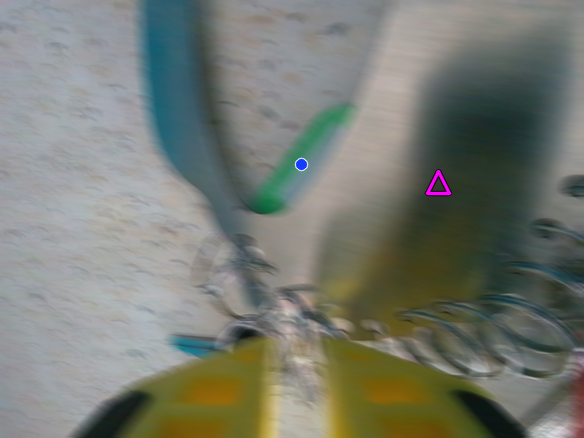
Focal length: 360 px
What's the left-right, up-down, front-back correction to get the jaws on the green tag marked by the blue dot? right 0.0 inches, up 1.7 inches and forward 1.1 inches
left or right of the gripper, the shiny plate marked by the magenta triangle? right
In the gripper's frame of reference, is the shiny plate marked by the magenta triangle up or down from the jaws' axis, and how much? up 1.8 inches
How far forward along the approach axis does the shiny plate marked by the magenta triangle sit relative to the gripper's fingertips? 0.3 inches
